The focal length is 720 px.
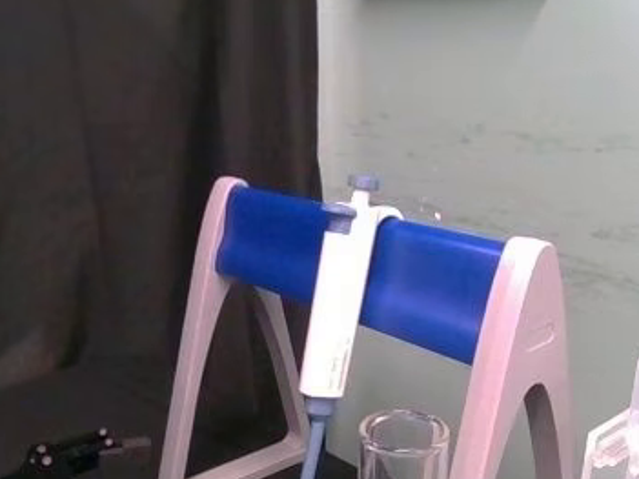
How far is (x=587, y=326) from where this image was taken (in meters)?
0.79

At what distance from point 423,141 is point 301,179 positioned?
0.17 meters

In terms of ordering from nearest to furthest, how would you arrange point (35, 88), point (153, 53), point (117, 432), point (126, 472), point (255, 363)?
point (126, 472) → point (117, 432) → point (35, 88) → point (153, 53) → point (255, 363)

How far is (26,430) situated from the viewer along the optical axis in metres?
0.73

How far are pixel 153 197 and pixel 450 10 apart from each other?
418 mm

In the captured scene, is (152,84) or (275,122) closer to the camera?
(152,84)

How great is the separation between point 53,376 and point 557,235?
0.61m

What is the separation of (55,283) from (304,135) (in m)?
0.37

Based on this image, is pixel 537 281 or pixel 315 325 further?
pixel 315 325

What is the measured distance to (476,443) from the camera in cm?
37.1

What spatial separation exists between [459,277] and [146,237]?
0.59 metres

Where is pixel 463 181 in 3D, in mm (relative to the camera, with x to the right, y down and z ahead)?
(175, -69, 878)

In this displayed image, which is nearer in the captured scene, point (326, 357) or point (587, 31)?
point (326, 357)

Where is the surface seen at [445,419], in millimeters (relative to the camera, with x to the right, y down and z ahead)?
(173, 248, 961)

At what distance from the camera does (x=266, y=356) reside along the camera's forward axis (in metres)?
1.05

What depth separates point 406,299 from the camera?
1.401ft

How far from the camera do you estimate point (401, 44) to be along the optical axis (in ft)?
2.98

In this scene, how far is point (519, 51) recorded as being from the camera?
79.8 centimetres

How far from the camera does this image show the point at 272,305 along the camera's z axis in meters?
0.62

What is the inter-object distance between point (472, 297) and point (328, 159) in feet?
2.16

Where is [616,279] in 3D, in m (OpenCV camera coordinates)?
(0.317, 0.043, 0.754)

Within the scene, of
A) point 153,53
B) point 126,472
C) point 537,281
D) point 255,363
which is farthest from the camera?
point 255,363

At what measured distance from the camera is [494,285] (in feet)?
1.23
